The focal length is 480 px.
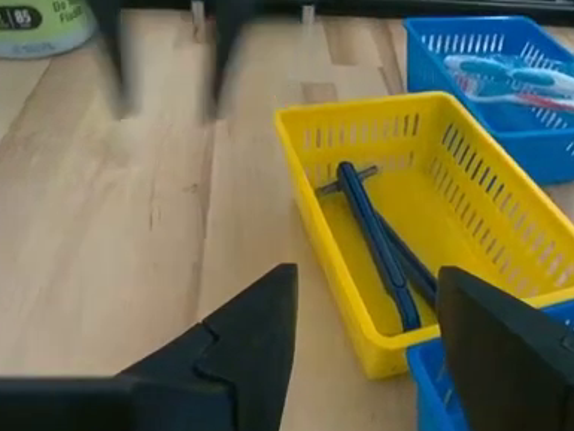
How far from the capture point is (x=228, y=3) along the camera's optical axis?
0.546 ft

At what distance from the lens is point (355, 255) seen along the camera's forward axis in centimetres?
26.8

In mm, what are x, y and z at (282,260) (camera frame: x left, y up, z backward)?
(2, -24, -265)

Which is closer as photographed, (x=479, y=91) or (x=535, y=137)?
(x=535, y=137)

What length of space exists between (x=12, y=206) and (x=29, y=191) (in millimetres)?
13

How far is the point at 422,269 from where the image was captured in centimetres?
25.0

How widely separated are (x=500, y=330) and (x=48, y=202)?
277 mm

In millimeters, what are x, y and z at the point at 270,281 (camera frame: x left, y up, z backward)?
(3, -13, -95)

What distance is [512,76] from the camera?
0.33 m

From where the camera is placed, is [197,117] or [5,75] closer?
[197,117]

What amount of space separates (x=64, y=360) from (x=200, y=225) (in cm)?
9.5

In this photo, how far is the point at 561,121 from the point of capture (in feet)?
1.00

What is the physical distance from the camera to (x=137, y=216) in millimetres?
284

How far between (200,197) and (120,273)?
0.07 metres

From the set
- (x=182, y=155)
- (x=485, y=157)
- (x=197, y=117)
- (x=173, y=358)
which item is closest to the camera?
(x=173, y=358)

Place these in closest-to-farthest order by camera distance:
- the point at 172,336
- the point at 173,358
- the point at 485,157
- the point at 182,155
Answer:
the point at 173,358 < the point at 172,336 < the point at 485,157 < the point at 182,155

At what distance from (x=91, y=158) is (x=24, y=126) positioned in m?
0.06

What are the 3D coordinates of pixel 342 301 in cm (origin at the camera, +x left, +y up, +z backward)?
(-2.5, -3.8, -21.6)

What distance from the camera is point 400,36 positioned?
0.46m

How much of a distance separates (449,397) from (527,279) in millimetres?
76

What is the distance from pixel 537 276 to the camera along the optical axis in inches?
8.85

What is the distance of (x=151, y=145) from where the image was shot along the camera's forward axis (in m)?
0.33

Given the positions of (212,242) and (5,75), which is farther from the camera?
(5,75)
